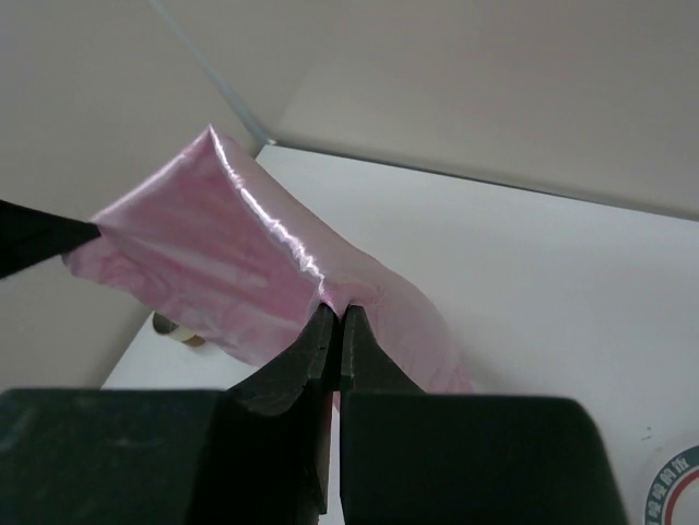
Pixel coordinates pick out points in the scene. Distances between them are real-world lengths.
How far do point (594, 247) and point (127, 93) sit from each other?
2.518 feet

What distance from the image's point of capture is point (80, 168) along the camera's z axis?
67.8 centimetres

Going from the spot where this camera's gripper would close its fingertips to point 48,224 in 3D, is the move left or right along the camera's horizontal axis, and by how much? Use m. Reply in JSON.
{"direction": "left", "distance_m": 0.260}

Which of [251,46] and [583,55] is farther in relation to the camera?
[251,46]

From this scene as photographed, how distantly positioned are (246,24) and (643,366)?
0.714 meters

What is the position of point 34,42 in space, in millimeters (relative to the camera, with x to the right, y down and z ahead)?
(-448, -299, 585)

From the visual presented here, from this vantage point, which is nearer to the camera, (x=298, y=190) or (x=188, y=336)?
(x=188, y=336)

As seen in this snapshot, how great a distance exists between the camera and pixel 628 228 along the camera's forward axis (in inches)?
23.31

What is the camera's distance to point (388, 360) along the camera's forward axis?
9.4 centimetres

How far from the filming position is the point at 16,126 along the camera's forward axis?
1.953 ft

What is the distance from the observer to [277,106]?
2.687ft

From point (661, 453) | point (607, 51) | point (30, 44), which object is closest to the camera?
point (607, 51)

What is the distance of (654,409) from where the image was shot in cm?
48.0

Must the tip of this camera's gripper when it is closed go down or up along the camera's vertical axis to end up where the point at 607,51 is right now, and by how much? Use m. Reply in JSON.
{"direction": "up", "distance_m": 0.225}

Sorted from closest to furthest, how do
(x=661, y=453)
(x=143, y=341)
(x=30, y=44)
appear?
(x=661, y=453) → (x=30, y=44) → (x=143, y=341)

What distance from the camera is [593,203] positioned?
62.7 centimetres

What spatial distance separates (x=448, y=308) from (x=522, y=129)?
26.7 cm

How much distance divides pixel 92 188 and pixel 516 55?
66.6cm

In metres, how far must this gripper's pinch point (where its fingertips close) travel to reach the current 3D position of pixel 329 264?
0.019

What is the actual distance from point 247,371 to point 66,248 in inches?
14.71

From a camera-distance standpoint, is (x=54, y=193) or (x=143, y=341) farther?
(x=143, y=341)

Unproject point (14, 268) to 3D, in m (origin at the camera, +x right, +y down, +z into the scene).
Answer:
(-0.281, 0.007, 0.346)

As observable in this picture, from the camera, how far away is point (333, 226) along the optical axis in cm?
77.4

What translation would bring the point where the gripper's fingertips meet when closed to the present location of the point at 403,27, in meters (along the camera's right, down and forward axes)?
(0.059, -0.297, 0.363)

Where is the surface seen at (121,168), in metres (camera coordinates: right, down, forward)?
(-0.409, -0.156, 0.732)

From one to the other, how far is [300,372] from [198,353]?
72.5 centimetres

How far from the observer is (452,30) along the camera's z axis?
482 mm
